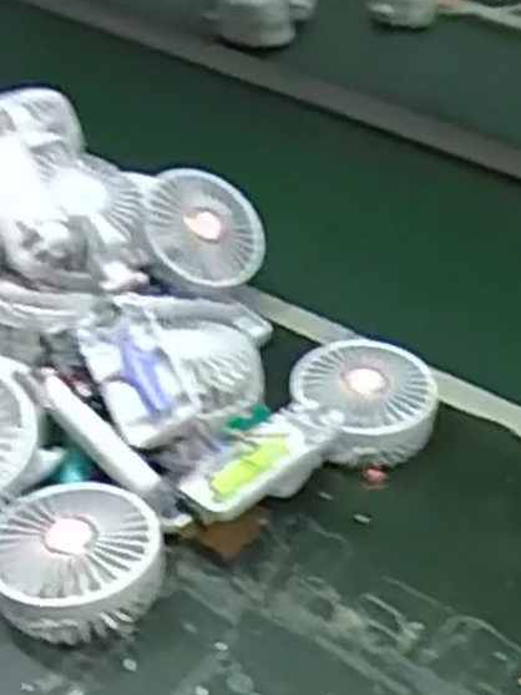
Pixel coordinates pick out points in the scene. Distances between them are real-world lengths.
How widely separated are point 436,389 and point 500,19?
2.466 ft

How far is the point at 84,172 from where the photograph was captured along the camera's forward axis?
2.176 feet

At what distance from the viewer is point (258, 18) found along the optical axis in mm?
1198

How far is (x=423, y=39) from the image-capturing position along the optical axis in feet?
3.998

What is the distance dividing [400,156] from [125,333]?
449mm

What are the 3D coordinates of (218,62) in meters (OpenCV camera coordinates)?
(-0.042, -0.311, 1.178)

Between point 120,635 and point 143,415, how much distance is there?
12.3 centimetres

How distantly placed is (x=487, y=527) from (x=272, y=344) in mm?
211

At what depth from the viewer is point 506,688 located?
0.476 m

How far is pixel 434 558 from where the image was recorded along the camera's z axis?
0.547 meters

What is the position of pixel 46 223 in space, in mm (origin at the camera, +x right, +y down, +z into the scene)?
(-125, -70, 627)

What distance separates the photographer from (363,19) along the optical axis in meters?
1.227

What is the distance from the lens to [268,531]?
0.572 meters

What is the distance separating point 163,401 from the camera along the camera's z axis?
0.556 meters

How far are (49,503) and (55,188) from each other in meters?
0.212

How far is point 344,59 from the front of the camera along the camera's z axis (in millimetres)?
1207

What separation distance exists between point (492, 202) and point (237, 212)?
0.888 feet

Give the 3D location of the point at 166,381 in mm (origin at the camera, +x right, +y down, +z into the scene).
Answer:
(-52, 21, 567)
